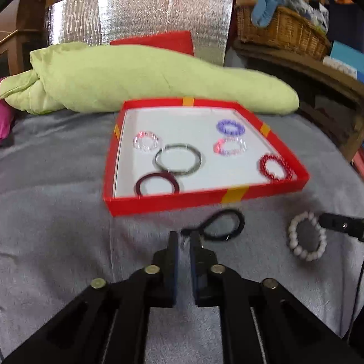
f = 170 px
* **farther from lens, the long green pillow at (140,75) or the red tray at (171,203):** The long green pillow
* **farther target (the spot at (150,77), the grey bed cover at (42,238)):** The spot at (150,77)
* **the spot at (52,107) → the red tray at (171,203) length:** 381 mm
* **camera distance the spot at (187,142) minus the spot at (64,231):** 115 mm
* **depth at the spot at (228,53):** 814 mm
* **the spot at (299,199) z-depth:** 204 mm
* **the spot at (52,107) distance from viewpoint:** 295 mm
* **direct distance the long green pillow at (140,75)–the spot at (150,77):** 21 mm
